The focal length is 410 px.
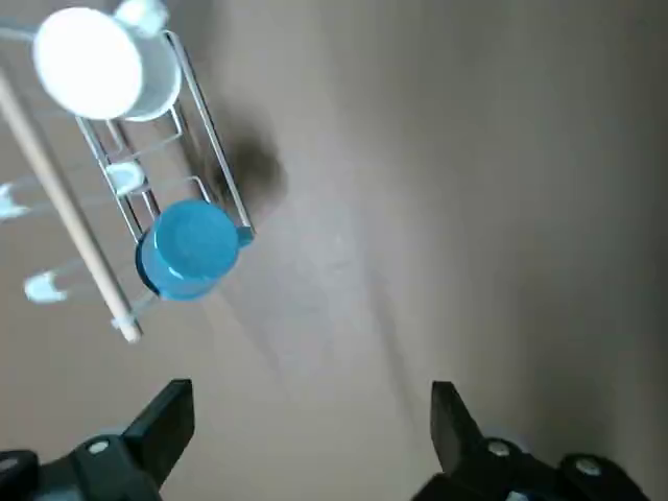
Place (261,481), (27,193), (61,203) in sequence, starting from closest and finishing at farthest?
(61,203) → (27,193) → (261,481)

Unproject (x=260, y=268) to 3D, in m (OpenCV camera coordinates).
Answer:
(-0.088, 0.015, 0.473)

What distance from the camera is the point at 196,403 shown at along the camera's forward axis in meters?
0.55

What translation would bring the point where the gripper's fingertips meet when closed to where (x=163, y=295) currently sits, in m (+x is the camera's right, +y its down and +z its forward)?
(-0.129, -0.019, 0.166)

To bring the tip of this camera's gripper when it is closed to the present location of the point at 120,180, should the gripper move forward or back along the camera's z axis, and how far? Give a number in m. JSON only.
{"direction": "forward", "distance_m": 0.126}

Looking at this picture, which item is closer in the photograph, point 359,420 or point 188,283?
point 188,283

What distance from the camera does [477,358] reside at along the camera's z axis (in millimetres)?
495

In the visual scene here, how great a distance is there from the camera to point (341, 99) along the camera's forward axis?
40.1 cm

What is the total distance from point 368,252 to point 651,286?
318 millimetres

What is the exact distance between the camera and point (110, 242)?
0.47m

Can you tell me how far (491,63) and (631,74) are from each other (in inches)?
5.17

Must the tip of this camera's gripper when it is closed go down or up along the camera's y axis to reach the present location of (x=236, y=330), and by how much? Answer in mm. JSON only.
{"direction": "down", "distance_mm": 42}

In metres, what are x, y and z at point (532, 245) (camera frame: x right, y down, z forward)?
(0.215, -0.011, 0.441)

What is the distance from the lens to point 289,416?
0.55 metres

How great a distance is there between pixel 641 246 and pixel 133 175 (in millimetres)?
498

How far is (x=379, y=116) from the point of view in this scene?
0.40 metres

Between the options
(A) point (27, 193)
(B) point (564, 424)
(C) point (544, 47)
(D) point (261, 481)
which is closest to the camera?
(C) point (544, 47)

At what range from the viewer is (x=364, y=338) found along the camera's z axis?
1.631 feet

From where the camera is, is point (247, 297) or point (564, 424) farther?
point (564, 424)

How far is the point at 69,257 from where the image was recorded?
481 millimetres

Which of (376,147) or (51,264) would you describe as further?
(51,264)

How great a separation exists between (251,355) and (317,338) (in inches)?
3.58

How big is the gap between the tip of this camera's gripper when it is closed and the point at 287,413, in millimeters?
427

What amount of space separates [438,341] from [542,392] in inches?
6.02

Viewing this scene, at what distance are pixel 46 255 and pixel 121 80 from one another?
32.8 cm

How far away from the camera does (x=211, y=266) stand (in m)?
0.30

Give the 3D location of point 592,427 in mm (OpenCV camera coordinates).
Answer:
(333, 222, 521)
